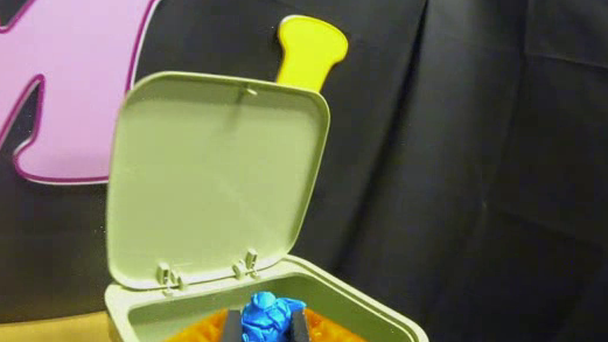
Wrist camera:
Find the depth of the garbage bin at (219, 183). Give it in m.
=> 0.298
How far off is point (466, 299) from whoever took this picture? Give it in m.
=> 0.766
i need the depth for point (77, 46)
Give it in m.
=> 0.304
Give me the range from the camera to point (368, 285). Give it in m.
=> 0.929
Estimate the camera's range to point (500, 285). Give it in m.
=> 0.717
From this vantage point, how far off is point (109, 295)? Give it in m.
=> 0.250
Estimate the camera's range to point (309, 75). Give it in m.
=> 0.567
